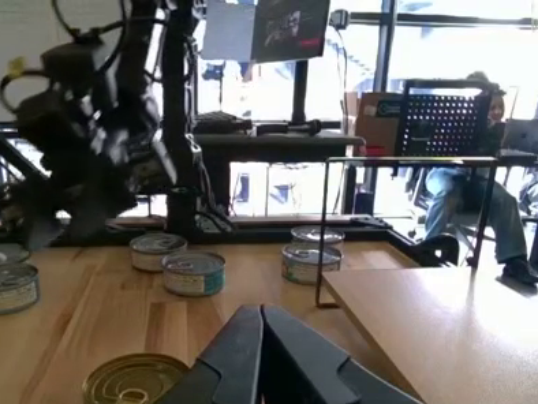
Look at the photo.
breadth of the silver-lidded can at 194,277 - 7.9cm
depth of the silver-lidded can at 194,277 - 56.9cm
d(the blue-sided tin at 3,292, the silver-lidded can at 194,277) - 22.7cm
